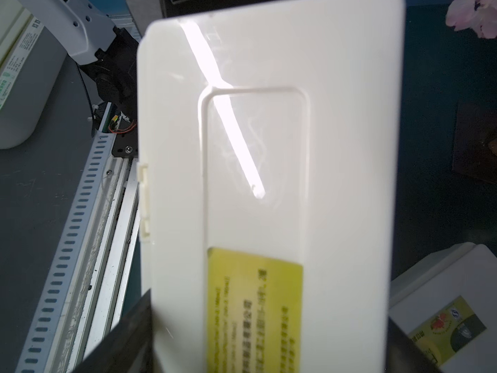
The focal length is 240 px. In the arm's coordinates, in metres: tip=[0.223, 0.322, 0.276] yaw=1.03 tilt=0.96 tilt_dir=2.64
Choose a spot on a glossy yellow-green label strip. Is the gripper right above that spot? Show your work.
Glossy yellow-green label strip: pixel (253, 320)
Spot straight below the gripper: (249, 306)
Gap right in the picture ≈ 0.003 m
Gap up in the picture ≈ -0.004 m
Picture right, in the arm's axes = (cos(yaw), sin(yaw)) = (cos(1.03), sin(1.03)) = (0.515, 0.857)
Picture up, in the arm's axes = (-sin(yaw), cos(yaw)) = (-0.857, 0.515)
Move = gap right × picture right + gap up × picture up = 0.003 × (0.515, 0.857) + (-0.004) × (-0.857, 0.515) = (0.005, 0.001) m
Goal = tip + move = (0.223, 0.322) + (0.005, 0.001) = (0.228, 0.323) m
Length of the move = √(0.005² + 0.001²) = 0.005 m
Lined up (within 0.02 m)? 0.005 < 0.02, so yes
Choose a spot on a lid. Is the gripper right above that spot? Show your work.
Lid: pixel (270, 85)
Spot straight below the gripper: (249, 306)
Gap right in the picture ≈ 0.008 m
Gap up in the picture ≈ 0.049 m
Picture right, in the arm's axes = (cos(yaw), sin(yaw)) = (cos(1.03), sin(1.03)) = (0.515, 0.857)
Picture up, in the arm's axes = (-sin(yaw), cos(yaw)) = (-0.857, 0.515)
Move = gap right × picture right + gap up × picture up = 0.008 × (0.515, 0.857) + 0.049 × (-0.857, 0.515) = (-0.038, 0.032) m
Goal = tip + move = (0.223, 0.322) + (-0.038, 0.032) = (0.185, 0.354) m
Length of the move = √((-0.038)² + 0.032²) = 0.050 m
Lined up (within 0.02 m)? 0.050 ≥ 0.02, so no
